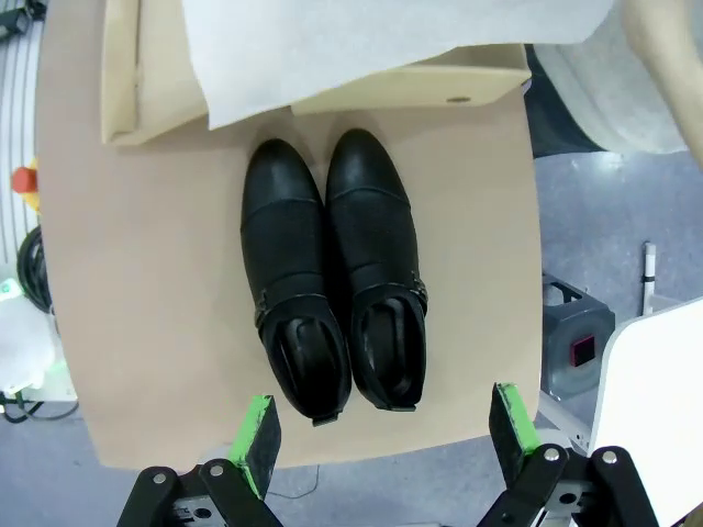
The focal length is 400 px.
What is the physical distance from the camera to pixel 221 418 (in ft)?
1.403

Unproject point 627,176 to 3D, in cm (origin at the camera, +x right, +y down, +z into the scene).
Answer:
(117.1, -40.7, 135.1)

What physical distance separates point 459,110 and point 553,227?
1146mm

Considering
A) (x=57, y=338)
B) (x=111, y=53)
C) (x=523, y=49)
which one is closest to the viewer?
(x=523, y=49)

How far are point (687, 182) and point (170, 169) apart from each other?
82.49 inches

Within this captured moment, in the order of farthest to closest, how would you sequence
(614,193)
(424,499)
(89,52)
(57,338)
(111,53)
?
1. (424,499)
2. (614,193)
3. (57,338)
4. (89,52)
5. (111,53)

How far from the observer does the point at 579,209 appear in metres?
1.352

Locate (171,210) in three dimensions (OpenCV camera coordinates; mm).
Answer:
(-191, -67, 393)

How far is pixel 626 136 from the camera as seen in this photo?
493 mm

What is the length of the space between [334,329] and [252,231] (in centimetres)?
12.3

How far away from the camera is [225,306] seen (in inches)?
16.20

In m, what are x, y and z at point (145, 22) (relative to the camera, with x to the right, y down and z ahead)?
(-0.240, -0.295, 0.357)

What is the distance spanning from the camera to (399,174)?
1.339 ft

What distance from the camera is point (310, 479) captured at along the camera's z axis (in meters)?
1.418

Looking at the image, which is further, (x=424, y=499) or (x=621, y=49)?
(x=424, y=499)

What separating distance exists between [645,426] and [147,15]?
910 millimetres

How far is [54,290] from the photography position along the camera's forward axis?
39.2cm

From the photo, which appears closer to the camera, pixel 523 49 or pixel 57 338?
pixel 523 49

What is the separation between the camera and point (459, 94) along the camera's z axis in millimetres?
357

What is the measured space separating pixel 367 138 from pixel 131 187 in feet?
0.855

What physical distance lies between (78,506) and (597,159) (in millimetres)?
2815

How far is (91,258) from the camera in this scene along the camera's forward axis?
0.392 meters

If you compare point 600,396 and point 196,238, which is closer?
point 196,238
